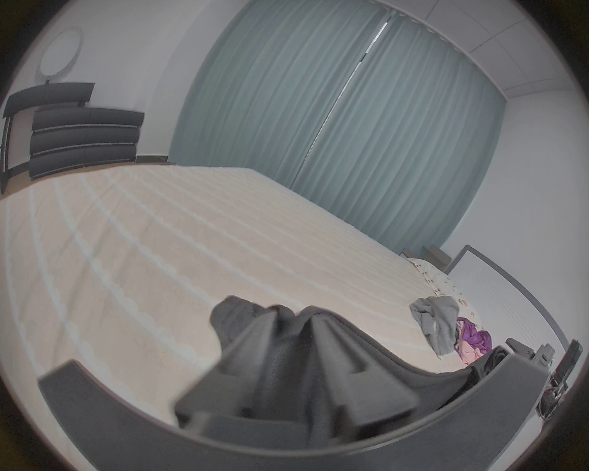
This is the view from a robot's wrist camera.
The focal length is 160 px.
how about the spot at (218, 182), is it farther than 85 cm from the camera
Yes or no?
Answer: No
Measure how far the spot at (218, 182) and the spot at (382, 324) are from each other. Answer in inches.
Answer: Approximately 28.6 in
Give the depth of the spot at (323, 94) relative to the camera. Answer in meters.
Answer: Approximately 1.093 m
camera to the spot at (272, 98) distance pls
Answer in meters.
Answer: Approximately 1.176 m
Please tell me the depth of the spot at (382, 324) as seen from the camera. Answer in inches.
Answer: Approximately 12.5 in
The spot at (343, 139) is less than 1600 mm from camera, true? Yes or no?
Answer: Yes
